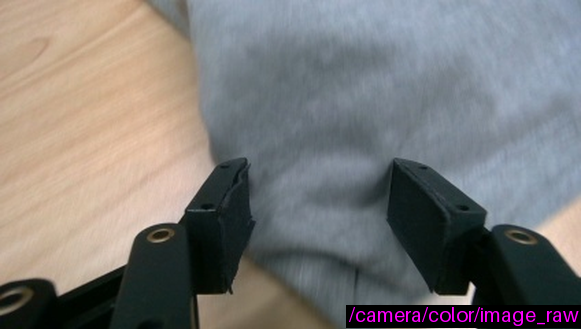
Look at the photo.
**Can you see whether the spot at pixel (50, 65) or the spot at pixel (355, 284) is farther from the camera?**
That would be the spot at pixel (50, 65).

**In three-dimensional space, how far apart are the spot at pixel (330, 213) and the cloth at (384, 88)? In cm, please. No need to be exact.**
roughly 4 cm

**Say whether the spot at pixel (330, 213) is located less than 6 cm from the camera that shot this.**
No

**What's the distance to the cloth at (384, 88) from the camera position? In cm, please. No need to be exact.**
Somewhere near 10 cm.

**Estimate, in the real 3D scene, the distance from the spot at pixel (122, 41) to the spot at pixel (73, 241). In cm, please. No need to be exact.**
Best guess: 10 cm.

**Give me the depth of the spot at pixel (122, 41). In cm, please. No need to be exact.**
It's roughly 15 cm from the lens.

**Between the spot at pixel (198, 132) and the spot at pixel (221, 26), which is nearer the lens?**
The spot at pixel (221, 26) is the nearer one.

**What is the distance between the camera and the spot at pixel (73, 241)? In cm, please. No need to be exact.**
Roughly 11 cm.

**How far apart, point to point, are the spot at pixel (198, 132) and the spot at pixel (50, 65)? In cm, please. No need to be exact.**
Best guess: 8 cm.

